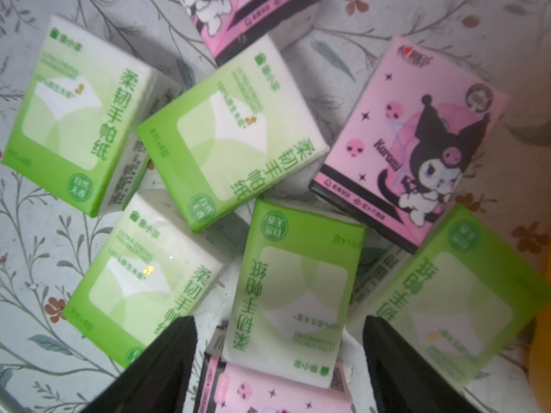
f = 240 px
Operator: If you convert top-origin pixel y to y-up coordinates using y' = height - y, which has the larger y', the pink packet near [265, 396] or the green packet near [295, 283]?
Robot: the green packet
Operator: Would the pink packet near [265, 396] have a bigger row number than the green packet near [295, 283] in an image array where row 0 is the top?
Robot: yes
